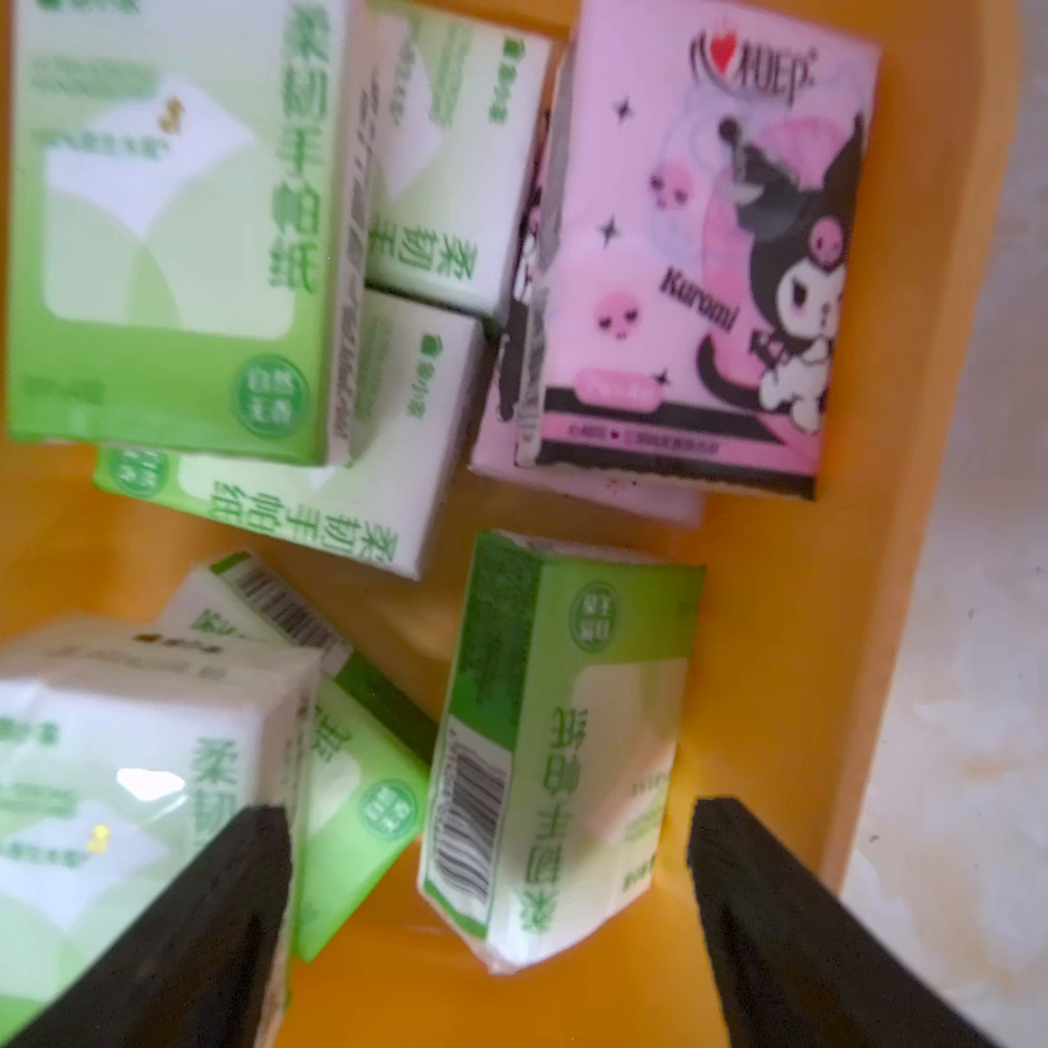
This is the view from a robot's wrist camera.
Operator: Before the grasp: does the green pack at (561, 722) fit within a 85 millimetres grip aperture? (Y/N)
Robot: Y.
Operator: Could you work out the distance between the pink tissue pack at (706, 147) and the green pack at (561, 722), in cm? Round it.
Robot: Looks like 10 centimetres.
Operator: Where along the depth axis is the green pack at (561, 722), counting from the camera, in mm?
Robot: Around 113 millimetres.
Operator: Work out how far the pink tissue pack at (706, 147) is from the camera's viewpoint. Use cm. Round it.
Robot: 10 centimetres, roughly.
